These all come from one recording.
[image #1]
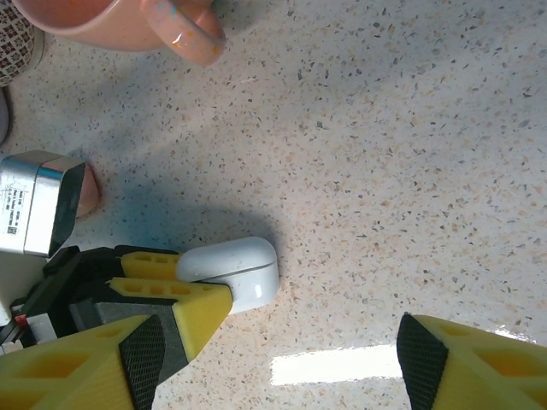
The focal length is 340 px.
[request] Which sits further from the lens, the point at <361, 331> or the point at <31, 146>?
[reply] The point at <31, 146>
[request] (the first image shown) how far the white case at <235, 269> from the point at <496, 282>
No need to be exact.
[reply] About 14 centimeters
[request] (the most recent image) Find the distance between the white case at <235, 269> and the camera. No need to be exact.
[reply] About 19 centimeters
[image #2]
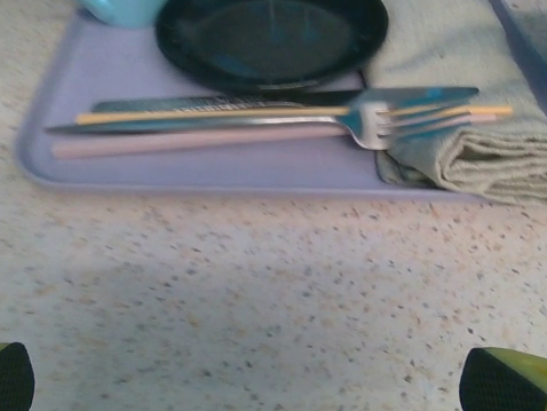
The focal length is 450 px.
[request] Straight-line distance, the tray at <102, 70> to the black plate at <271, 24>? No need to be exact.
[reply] About 12 centimeters
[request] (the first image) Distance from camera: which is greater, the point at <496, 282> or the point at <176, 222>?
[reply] The point at <176, 222>
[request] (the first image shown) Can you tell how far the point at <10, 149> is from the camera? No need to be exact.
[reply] About 32 centimeters
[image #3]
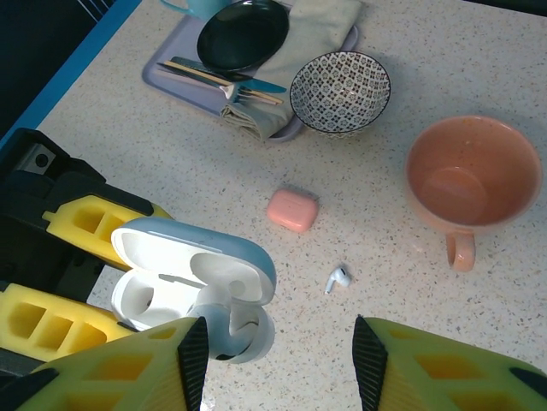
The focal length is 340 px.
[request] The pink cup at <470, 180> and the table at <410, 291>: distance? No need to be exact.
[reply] About 14 centimeters
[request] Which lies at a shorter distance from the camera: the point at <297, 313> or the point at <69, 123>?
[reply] The point at <297, 313>
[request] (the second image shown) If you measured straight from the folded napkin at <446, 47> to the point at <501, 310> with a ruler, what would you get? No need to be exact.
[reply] About 17 centimeters
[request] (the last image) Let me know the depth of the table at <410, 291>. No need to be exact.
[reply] About 36 centimeters
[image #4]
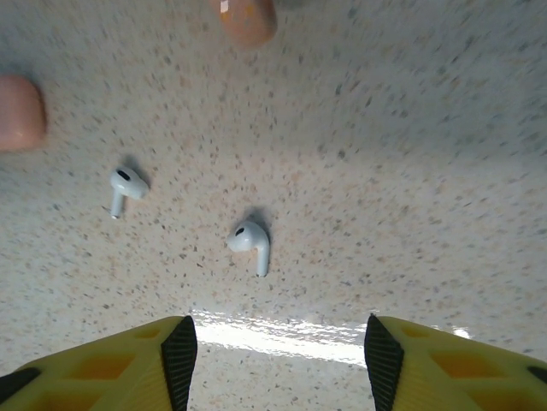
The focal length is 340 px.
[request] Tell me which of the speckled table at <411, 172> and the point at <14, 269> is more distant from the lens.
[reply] The point at <14, 269>
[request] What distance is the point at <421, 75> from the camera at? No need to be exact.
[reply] About 16 centimeters
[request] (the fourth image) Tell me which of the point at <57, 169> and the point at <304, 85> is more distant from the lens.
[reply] The point at <57, 169>
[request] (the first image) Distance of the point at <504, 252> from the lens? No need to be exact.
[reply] About 16 centimeters
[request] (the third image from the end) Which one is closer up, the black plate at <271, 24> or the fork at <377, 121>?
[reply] The fork
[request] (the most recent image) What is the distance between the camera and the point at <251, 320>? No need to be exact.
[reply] About 20 centimeters
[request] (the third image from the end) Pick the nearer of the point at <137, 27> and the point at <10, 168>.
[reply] The point at <10, 168>
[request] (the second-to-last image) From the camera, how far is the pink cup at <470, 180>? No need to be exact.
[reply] About 37 centimeters
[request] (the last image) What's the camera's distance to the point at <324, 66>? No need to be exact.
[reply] About 17 centimeters
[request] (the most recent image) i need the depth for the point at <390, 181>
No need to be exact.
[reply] About 17 centimeters
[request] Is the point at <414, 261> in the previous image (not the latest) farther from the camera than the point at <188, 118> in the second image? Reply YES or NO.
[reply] YES
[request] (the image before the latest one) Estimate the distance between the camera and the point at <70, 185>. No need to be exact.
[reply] About 13 centimeters
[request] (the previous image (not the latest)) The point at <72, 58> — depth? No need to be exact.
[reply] About 65 centimeters
